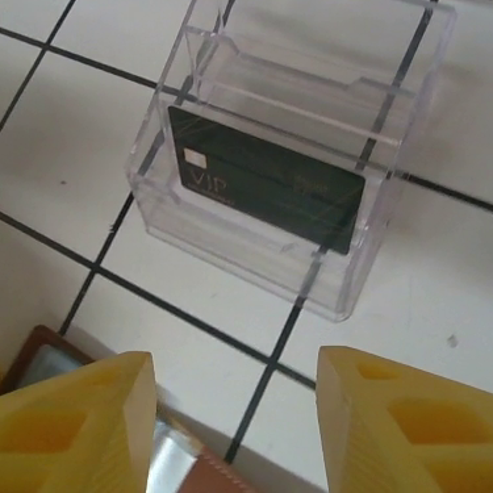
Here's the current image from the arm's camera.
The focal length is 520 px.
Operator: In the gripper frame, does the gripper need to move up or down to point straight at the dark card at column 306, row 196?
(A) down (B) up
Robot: A
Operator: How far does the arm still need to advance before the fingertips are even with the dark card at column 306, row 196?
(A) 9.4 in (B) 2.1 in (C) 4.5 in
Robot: C
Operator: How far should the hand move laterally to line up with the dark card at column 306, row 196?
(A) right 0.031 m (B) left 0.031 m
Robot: A
